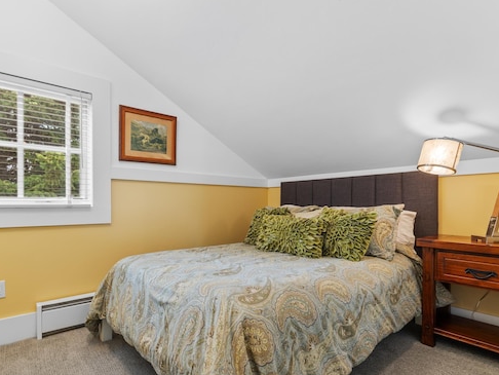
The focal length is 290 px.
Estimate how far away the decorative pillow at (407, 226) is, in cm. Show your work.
Edges: (407, 210), (405, 245)
Physical span ≈ 27.3 cm
Span in pixels = sqrt((407 - 405)^2 + (245 - 210)^2) = 35 px
Distance from the camera = focal length * physical span / span in pixels = 290 * 27.3 / 35 = 226.2 cm
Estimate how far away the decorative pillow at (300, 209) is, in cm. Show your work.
Edges: (280, 207), (320, 208)
Physical span ≈ 37.5 cm
Span in pixels = sqrt((320 - 280)^2 + (208 - 207)^2) = 40 px
Distance from the camera = focal length * physical span / span in pixels = 290 * 37.5 / 40 = 271.9 cm
